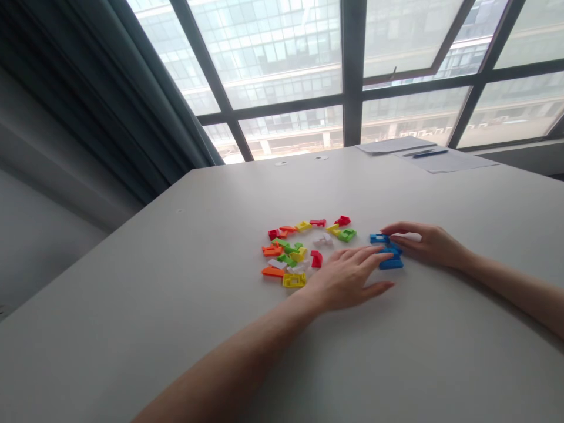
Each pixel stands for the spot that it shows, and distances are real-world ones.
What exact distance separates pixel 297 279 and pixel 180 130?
1.25 meters

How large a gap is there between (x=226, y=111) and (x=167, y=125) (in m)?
0.36

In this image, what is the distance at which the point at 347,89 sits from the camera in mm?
1081

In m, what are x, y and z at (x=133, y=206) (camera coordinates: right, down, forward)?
(-0.955, -0.044, 1.307)

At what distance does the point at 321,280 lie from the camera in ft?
0.87

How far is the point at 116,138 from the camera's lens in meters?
1.12

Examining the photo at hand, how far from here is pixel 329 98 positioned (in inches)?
44.88

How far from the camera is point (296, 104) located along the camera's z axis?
118.9 cm

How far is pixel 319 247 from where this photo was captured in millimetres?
371

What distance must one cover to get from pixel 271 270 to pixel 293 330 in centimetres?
12.5

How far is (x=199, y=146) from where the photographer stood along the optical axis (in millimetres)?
1178

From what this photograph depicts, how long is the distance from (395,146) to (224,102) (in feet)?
3.53

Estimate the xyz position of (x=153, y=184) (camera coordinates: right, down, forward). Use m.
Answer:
(-0.833, -0.238, 1.305)

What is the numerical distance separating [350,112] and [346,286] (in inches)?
54.56

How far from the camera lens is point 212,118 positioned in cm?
122.7

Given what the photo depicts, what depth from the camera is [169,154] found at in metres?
1.21

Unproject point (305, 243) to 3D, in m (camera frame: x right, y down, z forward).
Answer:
(0.052, 0.091, 0.391)
